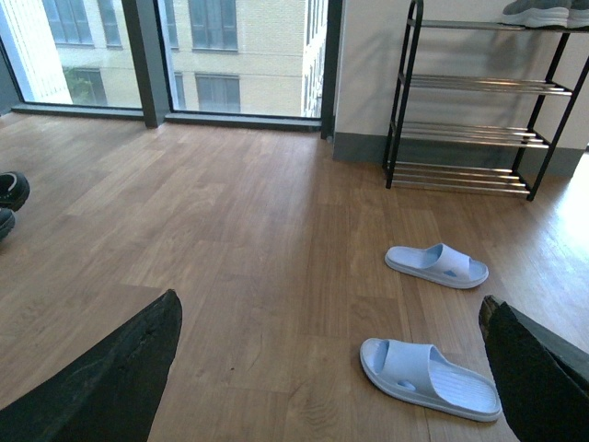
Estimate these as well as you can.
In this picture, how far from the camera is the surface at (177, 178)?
approximately 1360 mm
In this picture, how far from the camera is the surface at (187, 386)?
approximately 629 mm
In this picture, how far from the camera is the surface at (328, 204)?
approximately 1189 mm
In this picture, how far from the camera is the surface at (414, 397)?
approximately 612 mm
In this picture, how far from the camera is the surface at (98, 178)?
approximately 1349 mm
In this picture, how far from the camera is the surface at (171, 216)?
approximately 1112 mm
